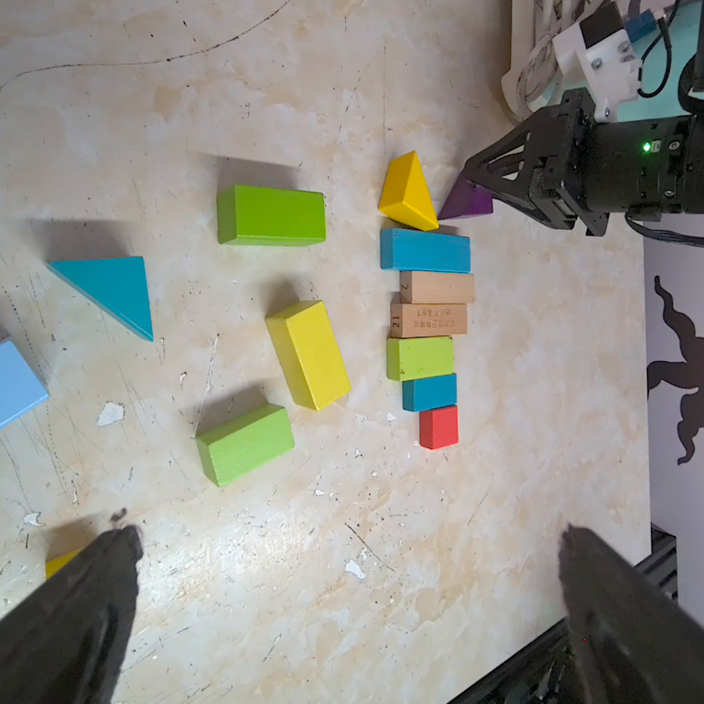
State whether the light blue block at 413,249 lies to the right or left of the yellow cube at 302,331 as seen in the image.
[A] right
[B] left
[A]
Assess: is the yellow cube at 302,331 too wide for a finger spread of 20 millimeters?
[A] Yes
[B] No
[A]
